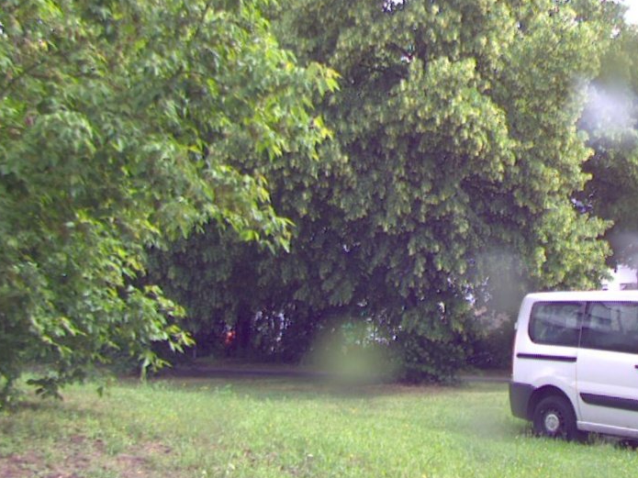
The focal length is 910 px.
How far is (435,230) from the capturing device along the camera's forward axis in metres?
18.2

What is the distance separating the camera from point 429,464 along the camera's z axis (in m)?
7.56

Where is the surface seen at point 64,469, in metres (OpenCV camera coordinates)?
(-1.46, 1.28, 5.26)

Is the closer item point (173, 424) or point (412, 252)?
point (173, 424)

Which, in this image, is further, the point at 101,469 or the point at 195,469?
the point at 195,469

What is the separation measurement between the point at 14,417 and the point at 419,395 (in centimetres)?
1108

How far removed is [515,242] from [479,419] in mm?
7357

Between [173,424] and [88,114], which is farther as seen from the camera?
[173,424]

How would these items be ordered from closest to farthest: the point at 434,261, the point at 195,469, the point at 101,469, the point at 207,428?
the point at 101,469
the point at 195,469
the point at 207,428
the point at 434,261

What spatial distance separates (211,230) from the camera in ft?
72.5

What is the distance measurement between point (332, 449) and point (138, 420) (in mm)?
1633

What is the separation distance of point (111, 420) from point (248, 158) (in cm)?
1189

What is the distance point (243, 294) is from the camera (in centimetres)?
2270

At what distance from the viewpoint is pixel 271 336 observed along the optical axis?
33405 millimetres

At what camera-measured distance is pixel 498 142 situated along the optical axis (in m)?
17.0

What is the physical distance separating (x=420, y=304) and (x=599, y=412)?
8585mm

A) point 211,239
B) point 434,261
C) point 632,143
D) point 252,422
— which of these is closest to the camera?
point 252,422

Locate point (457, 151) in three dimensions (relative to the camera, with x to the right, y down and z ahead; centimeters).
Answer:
(280, -167, 1846)

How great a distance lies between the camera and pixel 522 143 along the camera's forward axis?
18.5 metres

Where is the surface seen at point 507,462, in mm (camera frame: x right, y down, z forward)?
(1694, 1930, 7969)

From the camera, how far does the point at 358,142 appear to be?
19.0 meters

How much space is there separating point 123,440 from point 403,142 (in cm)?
1263

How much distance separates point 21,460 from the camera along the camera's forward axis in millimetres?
5177
